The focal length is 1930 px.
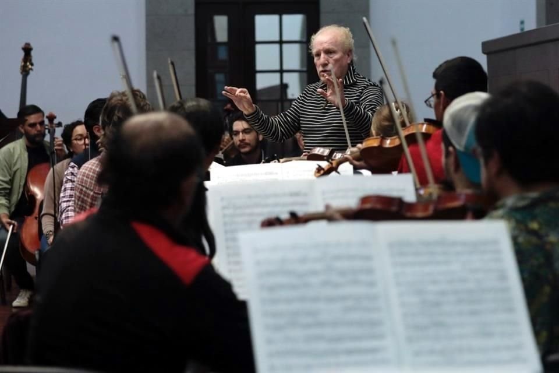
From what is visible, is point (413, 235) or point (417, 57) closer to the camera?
point (413, 235)

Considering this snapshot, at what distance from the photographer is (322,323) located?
2.57 metres

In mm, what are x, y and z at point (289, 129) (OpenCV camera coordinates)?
(37, -223, 7484)

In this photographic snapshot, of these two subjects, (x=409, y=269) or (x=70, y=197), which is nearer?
(x=409, y=269)

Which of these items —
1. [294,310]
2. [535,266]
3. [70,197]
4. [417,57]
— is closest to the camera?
[294,310]

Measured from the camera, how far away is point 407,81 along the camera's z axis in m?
13.9

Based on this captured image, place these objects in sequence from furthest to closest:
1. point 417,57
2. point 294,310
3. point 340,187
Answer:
point 417,57 → point 340,187 → point 294,310

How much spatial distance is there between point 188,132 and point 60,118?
1137 centimetres

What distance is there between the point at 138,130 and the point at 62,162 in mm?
7143

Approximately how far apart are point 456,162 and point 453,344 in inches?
54.2

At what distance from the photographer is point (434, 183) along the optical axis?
469 cm

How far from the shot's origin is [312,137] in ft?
23.9

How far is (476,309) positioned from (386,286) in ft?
0.45

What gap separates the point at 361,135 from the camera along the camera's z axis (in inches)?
280

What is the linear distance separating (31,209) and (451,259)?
826 cm

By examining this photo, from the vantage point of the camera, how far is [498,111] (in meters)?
3.28

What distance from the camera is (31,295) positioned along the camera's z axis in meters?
11.3

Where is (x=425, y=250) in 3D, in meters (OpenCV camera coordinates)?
(0.20, 0.09, 2.68)

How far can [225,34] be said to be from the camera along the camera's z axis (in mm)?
14954

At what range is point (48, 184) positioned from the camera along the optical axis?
9804 millimetres

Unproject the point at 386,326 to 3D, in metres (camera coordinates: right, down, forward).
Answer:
(0.14, 0.19, 2.58)

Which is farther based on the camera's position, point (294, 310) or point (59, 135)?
point (59, 135)

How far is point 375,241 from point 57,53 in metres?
12.1
